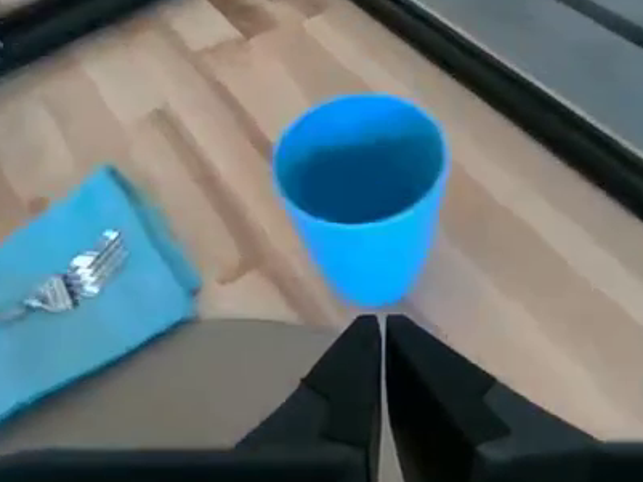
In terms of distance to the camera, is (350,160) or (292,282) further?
(292,282)

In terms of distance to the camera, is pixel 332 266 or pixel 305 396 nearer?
pixel 305 396

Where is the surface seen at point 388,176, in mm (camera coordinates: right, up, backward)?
(37, 35, -281)

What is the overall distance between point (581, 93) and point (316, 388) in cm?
167.5

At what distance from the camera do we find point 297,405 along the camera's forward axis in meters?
0.066

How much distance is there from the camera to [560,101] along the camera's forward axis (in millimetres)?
339

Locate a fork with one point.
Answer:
[64, 287]

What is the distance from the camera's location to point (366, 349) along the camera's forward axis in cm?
8.4

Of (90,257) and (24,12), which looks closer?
(90,257)

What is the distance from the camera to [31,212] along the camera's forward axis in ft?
1.265

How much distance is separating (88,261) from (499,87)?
0.301 meters

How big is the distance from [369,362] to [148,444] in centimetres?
23.8

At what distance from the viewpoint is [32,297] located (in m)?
0.330

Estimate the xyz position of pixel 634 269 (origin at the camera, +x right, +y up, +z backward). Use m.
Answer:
(0.178, -0.016, -0.287)

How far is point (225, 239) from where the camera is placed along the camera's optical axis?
34.4cm

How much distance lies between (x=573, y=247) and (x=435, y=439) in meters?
0.269

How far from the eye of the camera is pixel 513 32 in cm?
168.3

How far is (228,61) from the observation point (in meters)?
0.450
